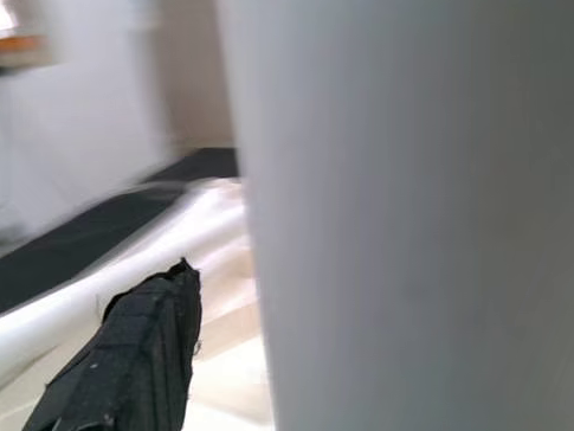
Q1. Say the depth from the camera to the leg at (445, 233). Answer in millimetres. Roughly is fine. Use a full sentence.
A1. The image puts the leg at (445, 233) at a depth of 39 millimetres.

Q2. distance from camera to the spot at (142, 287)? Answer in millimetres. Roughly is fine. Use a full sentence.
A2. The camera is separated from the spot at (142, 287) by 91 millimetres.

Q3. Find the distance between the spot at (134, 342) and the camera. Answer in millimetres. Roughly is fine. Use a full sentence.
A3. The range from the camera to the spot at (134, 342) is 70 millimetres.

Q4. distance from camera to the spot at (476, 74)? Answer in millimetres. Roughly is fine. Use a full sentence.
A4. The spot at (476, 74) has a depth from the camera of 34 millimetres.

